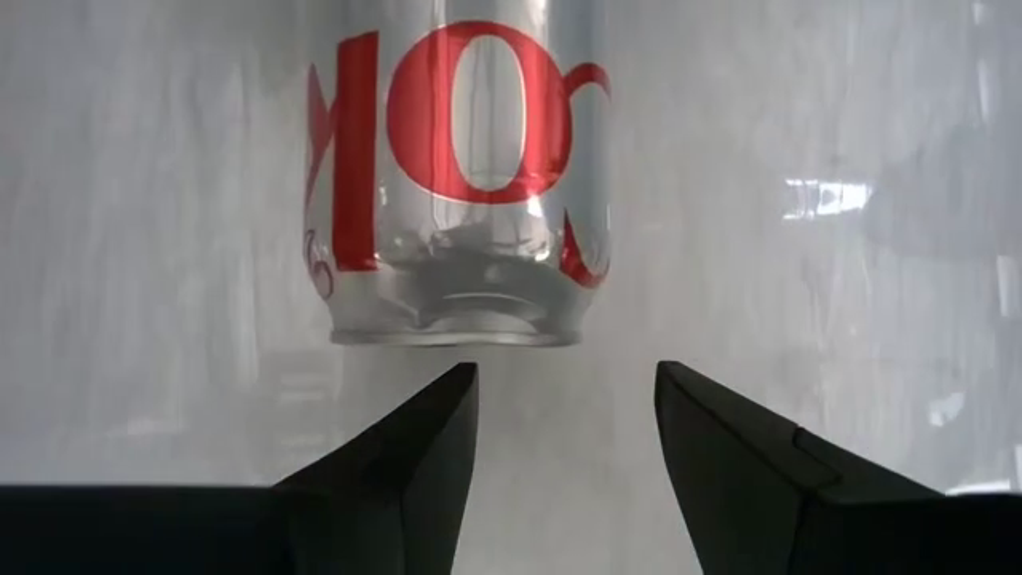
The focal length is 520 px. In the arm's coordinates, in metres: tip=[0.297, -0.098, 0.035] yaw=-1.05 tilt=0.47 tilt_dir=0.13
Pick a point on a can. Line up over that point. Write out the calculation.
Can: pixel (459, 233)
Going straight down, the gripper lands at: (522, 369)
Gap right in the picture ≈ -0.023 m
Gap up in the picture ≈ 0.026 m
Picture right, in the arm's axes = (cos(yaw), sin(yaw)) = (cos(-1.05), sin(-1.05)) = (0.498, -0.867)
Picture up, in the arm's axes = (-sin(yaw), cos(yaw)) = (0.867, 0.498)
Move = gap right * picture right + gap up * picture up = -0.023 * (0.498, -0.867) + 0.026 * (0.867, 0.498) = (0.011, 0.033) m
Goal = tip + move = (0.297, -0.098) + (0.011, 0.033) = (0.308, -0.065) m
Distance to move = sqrt(0.011^2 + 0.033^2) = 0.035 m
Lined up already (within 0.02 m)? 0.035 >= 0.02, so no
